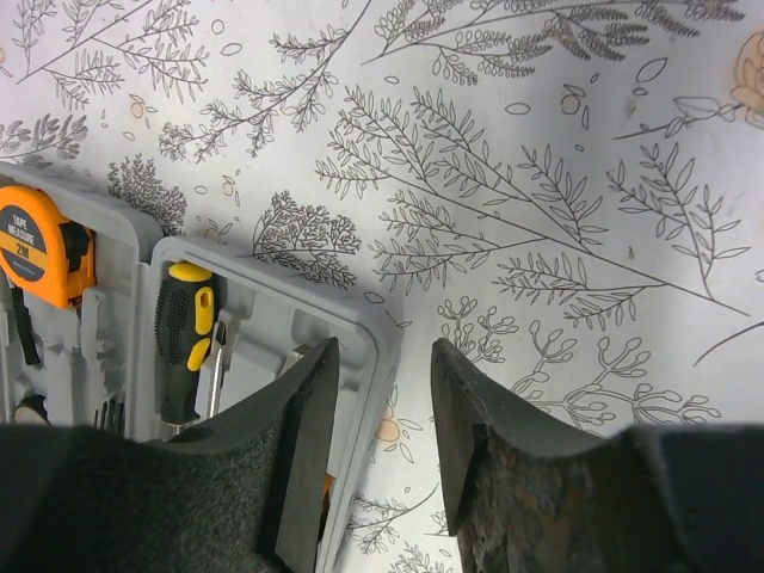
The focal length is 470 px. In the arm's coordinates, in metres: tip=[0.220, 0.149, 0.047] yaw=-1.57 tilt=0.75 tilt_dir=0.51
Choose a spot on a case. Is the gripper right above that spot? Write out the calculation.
Case: pixel (97, 349)
Spot straight below the gripper: (429, 315)
Offset right in the picture ≈ -0.182 m
Offset up in the picture ≈ -0.036 m
Picture right, in the arm's axes = (cos(yaw), sin(yaw)) = (cos(-1.57), sin(-1.57)) = (0.001, -1.000)
Picture up, in the arm's axes = (-sin(yaw), cos(yaw)) = (1.000, 0.001)
Move = offset right · picture right + offset up · picture up = -0.182 · (0.001, -1.000) + (-0.036) · (1.000, 0.001) = (-0.036, 0.182) m
Goal = tip + move = (0.220, 0.149) + (-0.036, 0.182) = (0.184, 0.331) m
Distance to move = √((-0.036)² + 0.182²) = 0.186 m
Lined up (within 0.02 m)? 0.186 ≥ 0.02, so no
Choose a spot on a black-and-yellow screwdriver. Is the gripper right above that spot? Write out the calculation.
Black-and-yellow screwdriver: pixel (186, 303)
Spot straight below the gripper: (429, 315)
Offset right in the picture ≈ -0.102 m
Offset up in the picture ≈ 0.001 m
Picture right, in the arm's axes = (cos(yaw), sin(yaw)) = (cos(-1.57), sin(-1.57)) = (0.001, -1.000)
Picture up, in the arm's axes = (-sin(yaw), cos(yaw)) = (1.000, 0.001)
Move = offset right · picture right + offset up · picture up = -0.102 · (0.001, -1.000) + 0.001 · (1.000, 0.001) = (0.001, 0.102) m
Goal = tip + move = (0.220, 0.149) + (0.001, 0.102) = (0.221, 0.251) m
Distance to move = √(0.001² + 0.102²) = 0.102 m
Lined up (within 0.02 m)? 0.102 ≥ 0.02, so no
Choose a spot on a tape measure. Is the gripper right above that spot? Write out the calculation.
Tape measure: pixel (45, 250)
Spot straight below the gripper: (429, 315)
Offset right in the picture ≈ -0.195 m
Offset up in the picture ≈ 0.019 m
Picture right, in the arm's axes = (cos(yaw), sin(yaw)) = (cos(-1.57), sin(-1.57)) = (0.001, -1.000)
Picture up, in the arm's axes = (-sin(yaw), cos(yaw)) = (1.000, 0.001)
Move = offset right · picture right + offset up · picture up = -0.195 · (0.001, -1.000) + 0.019 · (1.000, 0.001) = (0.019, 0.195) m
Goal = tip + move = (0.220, 0.149) + (0.019, 0.195) = (0.239, 0.344) m
Distance to move = √(0.019² + 0.195²) = 0.196 m
Lined up (within 0.02 m)? 0.196 ≥ 0.02, so no
